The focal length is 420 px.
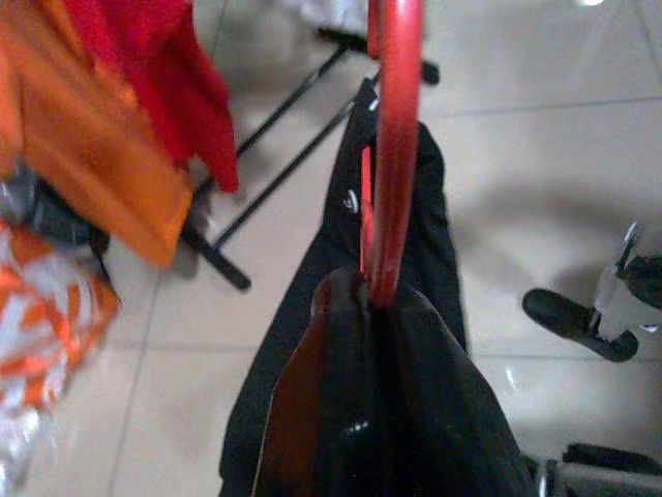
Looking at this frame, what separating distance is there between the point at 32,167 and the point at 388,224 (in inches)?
21.65

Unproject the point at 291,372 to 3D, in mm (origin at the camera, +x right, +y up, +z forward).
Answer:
(-7, -20, 68)

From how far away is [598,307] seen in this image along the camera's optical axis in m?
0.601

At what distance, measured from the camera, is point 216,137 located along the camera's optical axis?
0.708 m

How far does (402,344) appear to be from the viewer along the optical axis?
0.067 metres

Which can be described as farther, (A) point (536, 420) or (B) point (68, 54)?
(A) point (536, 420)

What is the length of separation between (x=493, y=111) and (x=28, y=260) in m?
0.932

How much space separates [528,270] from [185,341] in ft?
2.228

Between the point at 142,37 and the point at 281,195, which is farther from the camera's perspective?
the point at 281,195

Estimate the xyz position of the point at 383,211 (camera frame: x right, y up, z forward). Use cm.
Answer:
(0.8, 0.6, 6.6)

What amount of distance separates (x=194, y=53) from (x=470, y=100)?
2.043ft

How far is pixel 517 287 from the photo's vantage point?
76.6 cm

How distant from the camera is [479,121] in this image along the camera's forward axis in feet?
2.965

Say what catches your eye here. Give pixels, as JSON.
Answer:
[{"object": "red hanger", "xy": [395, 154]}]

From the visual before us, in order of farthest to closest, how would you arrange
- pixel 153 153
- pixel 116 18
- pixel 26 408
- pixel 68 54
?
pixel 26 408 > pixel 153 153 > pixel 68 54 > pixel 116 18

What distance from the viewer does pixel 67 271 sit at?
0.749 meters

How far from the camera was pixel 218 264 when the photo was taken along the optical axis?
2.832 feet

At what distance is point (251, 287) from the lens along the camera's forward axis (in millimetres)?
853
